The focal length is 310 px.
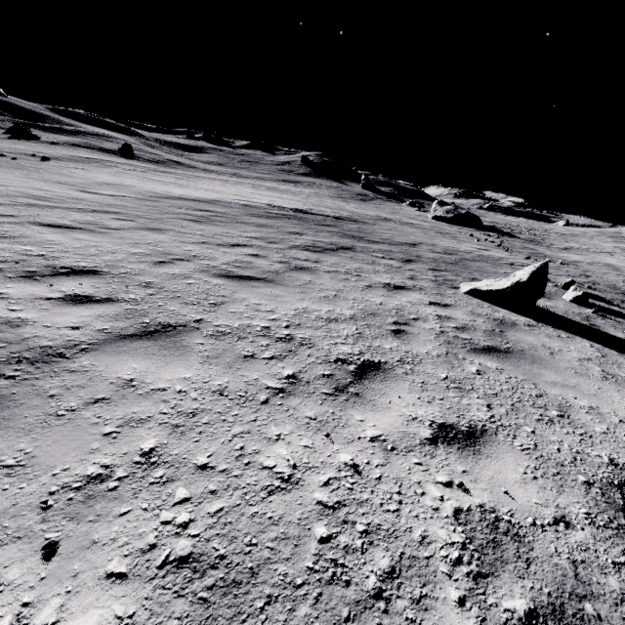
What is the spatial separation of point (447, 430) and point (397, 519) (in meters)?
1.08

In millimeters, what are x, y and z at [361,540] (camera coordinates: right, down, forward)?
(248, 1149, 1574)

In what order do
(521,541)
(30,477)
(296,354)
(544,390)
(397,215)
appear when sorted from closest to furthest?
(30,477), (521,541), (296,354), (544,390), (397,215)

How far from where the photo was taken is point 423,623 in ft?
4.25

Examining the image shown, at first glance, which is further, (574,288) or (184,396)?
(574,288)

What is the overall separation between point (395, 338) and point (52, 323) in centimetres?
381

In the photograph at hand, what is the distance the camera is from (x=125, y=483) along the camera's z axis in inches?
64.2

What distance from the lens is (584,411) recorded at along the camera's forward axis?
3.31 meters

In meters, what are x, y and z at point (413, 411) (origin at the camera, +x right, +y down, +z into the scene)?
(0.89, 0.87, 2.74)

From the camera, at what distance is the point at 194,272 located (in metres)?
5.25

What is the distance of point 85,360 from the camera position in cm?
254

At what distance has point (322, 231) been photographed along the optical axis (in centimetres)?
1320

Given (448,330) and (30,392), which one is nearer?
(30,392)

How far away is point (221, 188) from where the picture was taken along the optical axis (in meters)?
22.7

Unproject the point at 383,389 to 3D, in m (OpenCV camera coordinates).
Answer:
(0.68, 0.73, 2.98)

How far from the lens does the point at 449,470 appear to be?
2.15m

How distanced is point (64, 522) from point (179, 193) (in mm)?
17477

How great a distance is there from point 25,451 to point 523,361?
516 centimetres

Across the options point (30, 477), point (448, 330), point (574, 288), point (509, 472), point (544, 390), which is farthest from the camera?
point (574, 288)

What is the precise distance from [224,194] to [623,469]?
20723 mm

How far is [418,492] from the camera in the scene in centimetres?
192

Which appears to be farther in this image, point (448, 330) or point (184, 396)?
point (448, 330)

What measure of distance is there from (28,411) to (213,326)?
1782 mm
